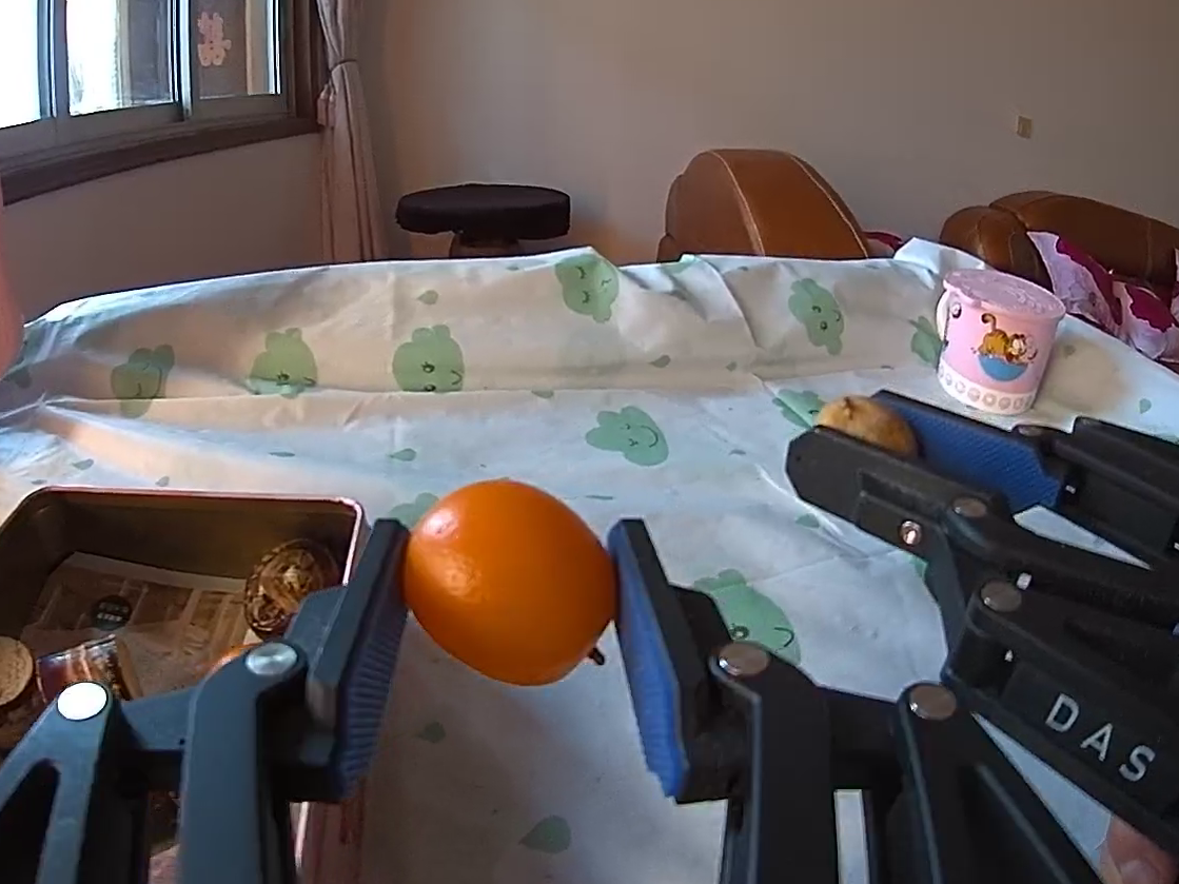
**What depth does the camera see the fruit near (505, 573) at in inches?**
~3.9 in.

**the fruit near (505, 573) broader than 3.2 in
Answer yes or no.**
No.

